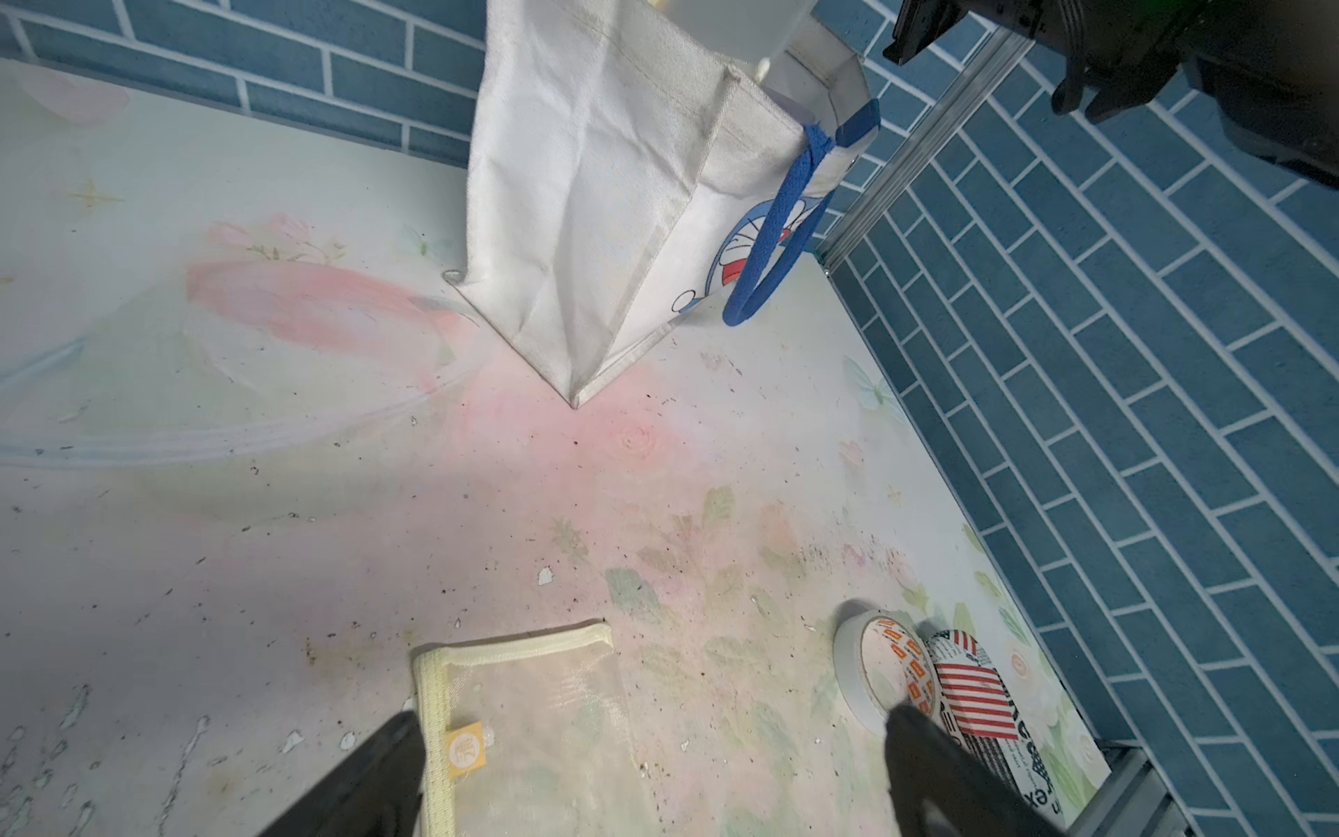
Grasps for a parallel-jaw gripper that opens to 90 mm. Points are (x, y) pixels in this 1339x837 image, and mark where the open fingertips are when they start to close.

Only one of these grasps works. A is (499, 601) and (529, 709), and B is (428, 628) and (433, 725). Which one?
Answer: A

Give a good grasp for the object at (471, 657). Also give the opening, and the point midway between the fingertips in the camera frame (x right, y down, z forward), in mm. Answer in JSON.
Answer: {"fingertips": [[516, 621], [529, 682]], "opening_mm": 34, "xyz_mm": [-81, 116, 288]}

